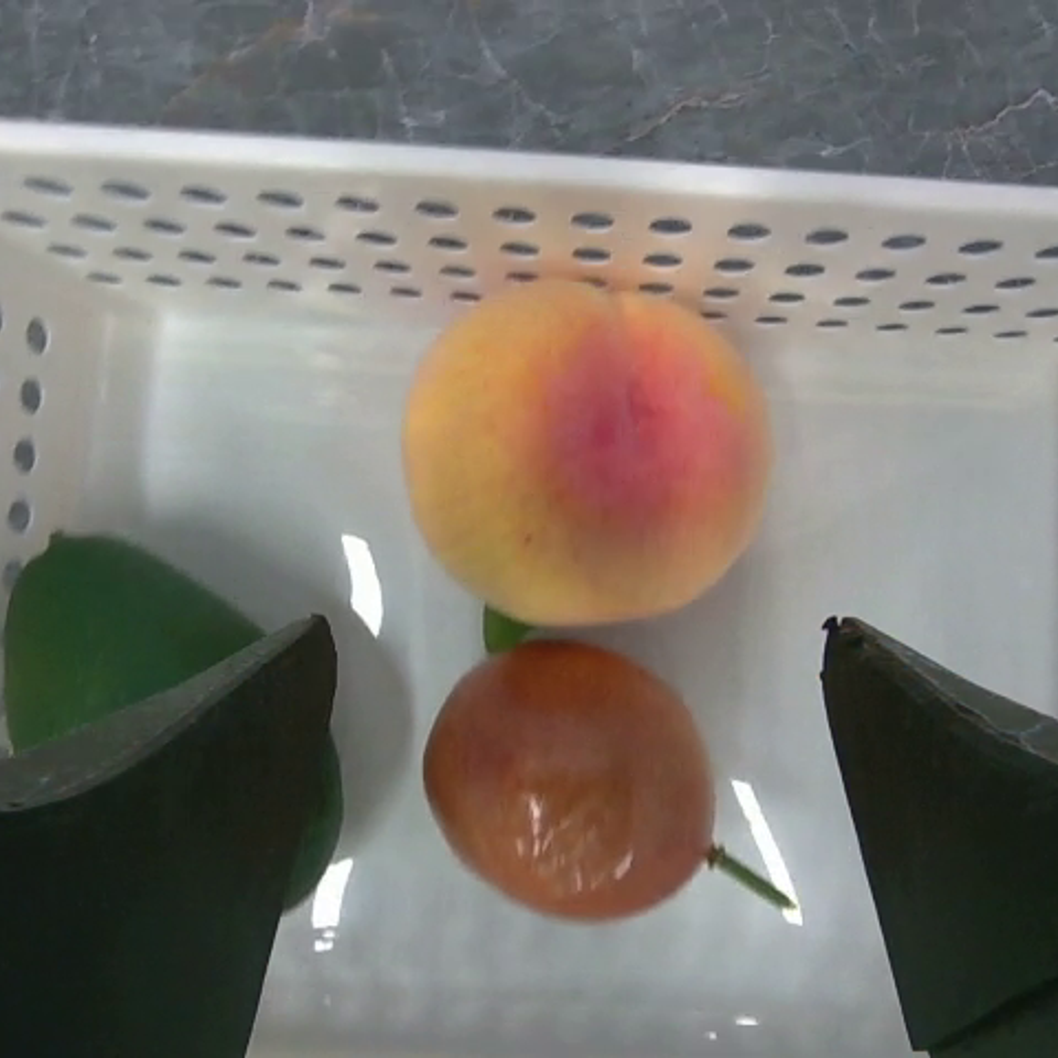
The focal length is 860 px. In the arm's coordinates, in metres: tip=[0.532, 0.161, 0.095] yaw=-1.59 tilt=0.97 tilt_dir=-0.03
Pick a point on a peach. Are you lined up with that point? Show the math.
Peach: pixel (589, 439)
Going straight down, the gripper lands at: (575, 625)
Error right in the image ≈ 0.003 m
Error up in the image ≈ 0.035 m
Image right, in the arm's axes = (cos(yaw), sin(yaw)) = (cos(-1.59), sin(-1.59)) = (-0.019, -1.000)
Image up, in the arm's axes = (-sin(yaw), cos(yaw)) = (1.000, -0.019)
Move = error right · image right + error up · image up = 0.003 · (-0.019, -1.000) + 0.035 · (1.000, -0.019) = (0.035, -0.004) m
New position = tip + move = (0.532, 0.161) + (0.035, -0.004) = (0.567, 0.157) m
Distance to move = √(0.035² + (-0.004)²) = 0.035 m
Lined up (within 0.02 m)? 0.035 ≥ 0.02, so no
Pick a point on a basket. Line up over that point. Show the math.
Basket: pixel (153, 336)
Going straight down, the gripper lands at: (575, 625)
Error right in the image ≈ -0.112 m
Error up in the image ≈ 0.077 m
Image right, in the arm's axes = (cos(yaw), sin(yaw)) = (cos(-1.59), sin(-1.59)) = (-0.019, -1.000)
Image up, in the arm's axes = (-sin(yaw), cos(yaw)) = (1.000, -0.019)
Move = error right · image right + error up · image up = -0.112 · (-0.019, -1.000) + 0.077 · (1.000, -0.019) = (0.079, 0.111) m
New position = tip + move = (0.532, 0.161) + (0.079, 0.111) = (0.611, 0.272) m
Distance to move = √(0.079² + 0.111²) = 0.136 m
Already lined up (within 0.02 m)? 0.136 ≥ 0.02, so no
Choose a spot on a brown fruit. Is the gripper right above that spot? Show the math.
Brown fruit: pixel (569, 783)
Going straight down, the gripper lands at: (575, 625)
Error right in the image ≈ 0.000 m
Error up in the image ≈ -0.031 m
Image right, in the arm's axes = (cos(yaw), sin(yaw)) = (cos(-1.59), sin(-1.59)) = (-0.019, -1.000)
Image up, in the arm's axes = (-sin(yaw), cos(yaw)) = (1.000, -0.019)
Move = error right · image right + error up · image up = 0.000 · (-0.019, -1.000) + (-0.031) · (1.000, -0.019) = (-0.031, 0.001) m
New position = tip + move = (0.532, 0.161) + (-0.031, 0.001) = (0.501, 0.162) m
Distance to move = √((-0.031)² + 0.001²) = 0.031 m
Lined up (within 0.02 m)? 0.031 ≥ 0.02, so no
